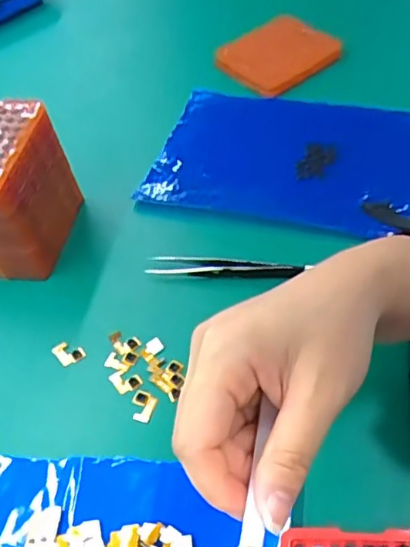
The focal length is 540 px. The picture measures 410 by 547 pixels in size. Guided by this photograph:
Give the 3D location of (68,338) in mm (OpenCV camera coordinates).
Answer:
(-87, 44, 358)

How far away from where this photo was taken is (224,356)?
195 mm

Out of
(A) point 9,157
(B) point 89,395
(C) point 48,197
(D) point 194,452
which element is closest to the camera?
(D) point 194,452

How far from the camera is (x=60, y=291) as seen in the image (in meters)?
0.390

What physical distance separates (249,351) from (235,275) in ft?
0.574

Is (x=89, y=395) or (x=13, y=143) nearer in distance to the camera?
(x=89, y=395)

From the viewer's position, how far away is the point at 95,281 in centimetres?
39.9

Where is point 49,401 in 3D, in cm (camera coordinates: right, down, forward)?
(-9.3, 7.9, 32.9)

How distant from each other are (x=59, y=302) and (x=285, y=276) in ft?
0.507

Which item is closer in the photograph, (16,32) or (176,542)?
(176,542)

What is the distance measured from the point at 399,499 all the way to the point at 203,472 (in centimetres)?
12.7

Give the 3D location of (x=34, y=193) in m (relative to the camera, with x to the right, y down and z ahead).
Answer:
(-0.109, -0.048, 0.381)

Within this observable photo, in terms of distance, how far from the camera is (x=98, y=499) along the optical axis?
0.929 ft

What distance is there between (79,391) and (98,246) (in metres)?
0.128

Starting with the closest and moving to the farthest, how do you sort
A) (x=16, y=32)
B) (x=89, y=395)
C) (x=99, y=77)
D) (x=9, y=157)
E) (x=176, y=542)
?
(x=176, y=542) < (x=89, y=395) < (x=9, y=157) < (x=99, y=77) < (x=16, y=32)

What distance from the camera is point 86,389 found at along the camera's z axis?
0.330 meters

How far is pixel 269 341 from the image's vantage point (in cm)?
19.6

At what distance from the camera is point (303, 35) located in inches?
20.99

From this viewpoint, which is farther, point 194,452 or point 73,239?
point 73,239

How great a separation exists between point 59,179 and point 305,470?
305mm

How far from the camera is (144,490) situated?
0.281 meters

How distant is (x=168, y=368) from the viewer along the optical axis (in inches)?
12.95

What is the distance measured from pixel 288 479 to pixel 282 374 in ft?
0.129
